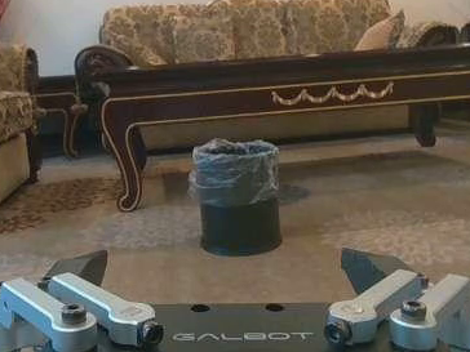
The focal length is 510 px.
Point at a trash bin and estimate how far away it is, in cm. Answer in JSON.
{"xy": [233, 178], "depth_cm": 129.8}
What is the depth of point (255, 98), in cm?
184.4
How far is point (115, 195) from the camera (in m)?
2.089
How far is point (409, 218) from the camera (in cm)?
153.6
